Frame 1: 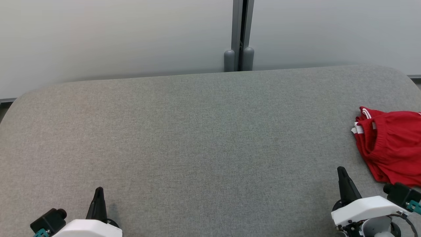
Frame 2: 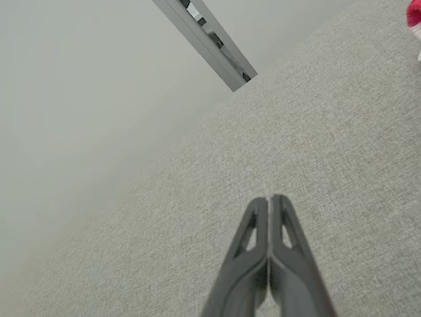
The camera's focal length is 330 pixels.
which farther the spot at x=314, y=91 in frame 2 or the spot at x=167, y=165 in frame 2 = The spot at x=167, y=165 in frame 2
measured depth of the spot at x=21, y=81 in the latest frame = 25.1 in
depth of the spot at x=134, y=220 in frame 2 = 13.3 in
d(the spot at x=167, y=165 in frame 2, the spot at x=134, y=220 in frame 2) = 2.7 in
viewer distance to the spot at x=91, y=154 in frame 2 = 29.0 in
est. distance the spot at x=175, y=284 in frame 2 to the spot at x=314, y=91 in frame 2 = 7.0 in
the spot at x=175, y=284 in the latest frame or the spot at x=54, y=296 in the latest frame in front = The spot at x=175, y=284 in the latest frame
